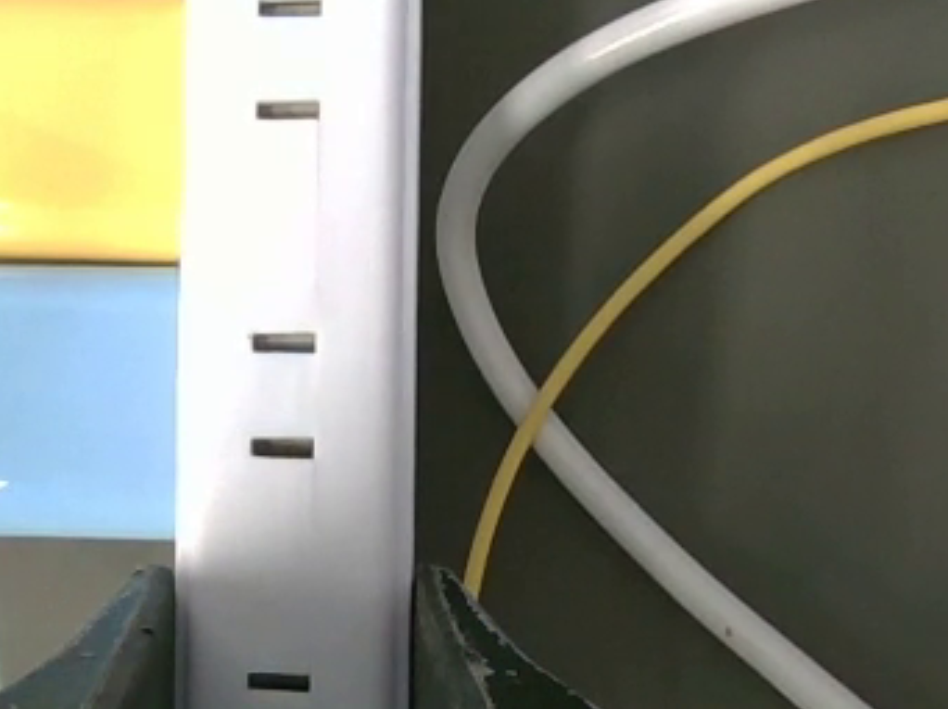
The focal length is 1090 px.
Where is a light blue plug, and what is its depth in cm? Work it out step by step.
Position in the image: (54, 437)
Opposite edges: (50, 536), (55, 269)
Span in pixels = √((55 - 50)² + (536 - 269)²) = 267 px
Physical span ≈ 4.0 cm
Distance from the camera = focal length · physical span / span in pixels = 1090 · 4.0 / 267 = 16.3 cm
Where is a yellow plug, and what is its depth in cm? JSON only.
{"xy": [62, 123], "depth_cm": 15.7}
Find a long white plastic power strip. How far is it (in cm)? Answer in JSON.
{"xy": [304, 187], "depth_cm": 12.9}
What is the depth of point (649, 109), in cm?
17.5
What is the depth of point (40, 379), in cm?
16.1
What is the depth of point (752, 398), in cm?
16.4
